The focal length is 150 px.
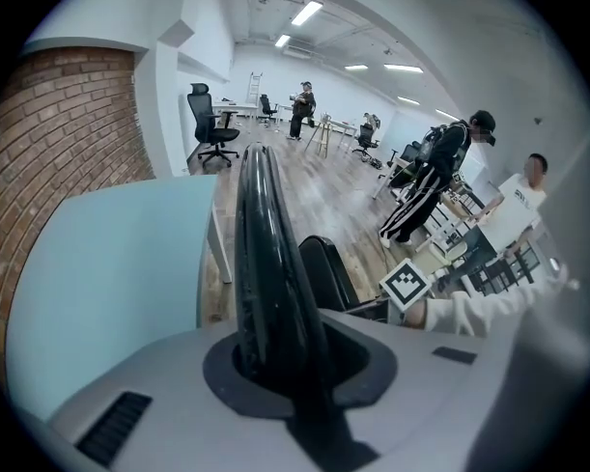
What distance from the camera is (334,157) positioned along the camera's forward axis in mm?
3261

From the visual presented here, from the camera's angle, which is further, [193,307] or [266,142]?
[266,142]

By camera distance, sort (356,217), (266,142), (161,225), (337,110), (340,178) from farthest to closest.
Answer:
(337,110) → (266,142) → (340,178) → (356,217) → (161,225)

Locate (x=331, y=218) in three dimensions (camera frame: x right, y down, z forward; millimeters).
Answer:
(427, -203, 1667)

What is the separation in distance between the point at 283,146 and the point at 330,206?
218.4 cm

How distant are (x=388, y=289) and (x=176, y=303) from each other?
357 millimetres

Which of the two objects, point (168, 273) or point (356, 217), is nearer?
point (168, 273)

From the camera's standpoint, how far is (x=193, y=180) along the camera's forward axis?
15.47 inches

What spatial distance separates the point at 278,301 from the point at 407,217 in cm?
162.9

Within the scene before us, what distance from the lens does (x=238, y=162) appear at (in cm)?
208.8

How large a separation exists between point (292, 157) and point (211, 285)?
2610 millimetres

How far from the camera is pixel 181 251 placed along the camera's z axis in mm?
250

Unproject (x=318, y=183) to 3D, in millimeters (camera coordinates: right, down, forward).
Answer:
(354, -800, 2151)

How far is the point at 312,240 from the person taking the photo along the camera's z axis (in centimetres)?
39.1

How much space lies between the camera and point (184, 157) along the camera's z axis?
4.367 ft

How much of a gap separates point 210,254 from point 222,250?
1.611ft

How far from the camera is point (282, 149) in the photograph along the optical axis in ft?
9.488

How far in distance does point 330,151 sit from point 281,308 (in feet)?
14.359

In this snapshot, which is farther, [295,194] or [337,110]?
[337,110]

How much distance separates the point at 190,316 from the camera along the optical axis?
0.186 meters

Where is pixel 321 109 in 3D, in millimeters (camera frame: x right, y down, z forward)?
(1054, -5134, 4795)

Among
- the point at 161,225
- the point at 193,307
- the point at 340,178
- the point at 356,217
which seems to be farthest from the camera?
the point at 340,178

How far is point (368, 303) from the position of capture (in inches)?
9.71
